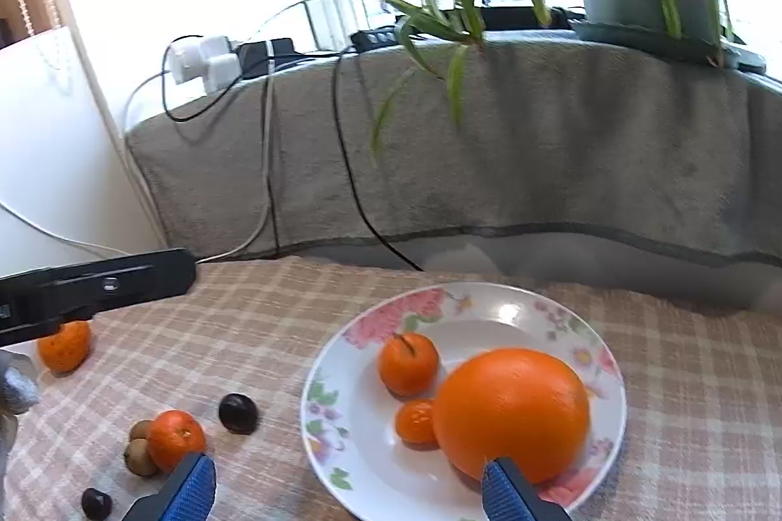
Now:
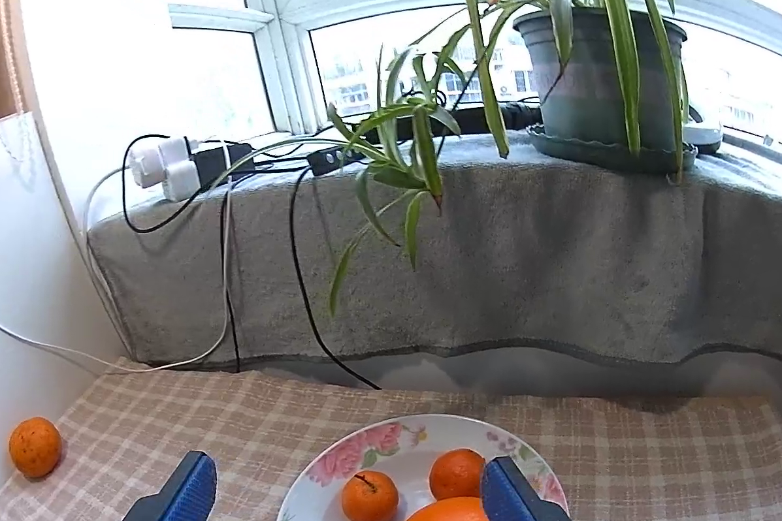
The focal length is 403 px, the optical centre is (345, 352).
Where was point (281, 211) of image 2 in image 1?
[324, 89]
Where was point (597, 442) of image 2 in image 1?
[648, 334]
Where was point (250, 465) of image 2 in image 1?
[284, 339]
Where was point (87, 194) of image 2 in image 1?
[125, 99]
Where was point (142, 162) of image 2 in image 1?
[183, 55]
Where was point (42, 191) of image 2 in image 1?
[80, 96]
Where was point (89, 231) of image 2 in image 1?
[128, 132]
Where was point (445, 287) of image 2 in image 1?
[490, 162]
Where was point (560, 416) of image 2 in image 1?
[610, 305]
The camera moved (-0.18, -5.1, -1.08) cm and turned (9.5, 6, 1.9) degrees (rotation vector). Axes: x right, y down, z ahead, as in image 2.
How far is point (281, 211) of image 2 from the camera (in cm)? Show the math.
Match in image 1: (324, 89)
Lens distortion: too large to triangulate
Depth by eye ~ 32.6 cm
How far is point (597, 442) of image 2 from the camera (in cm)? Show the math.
Match in image 1: (648, 334)
Lens distortion: too large to triangulate
Depth by eye ~ 26.5 cm
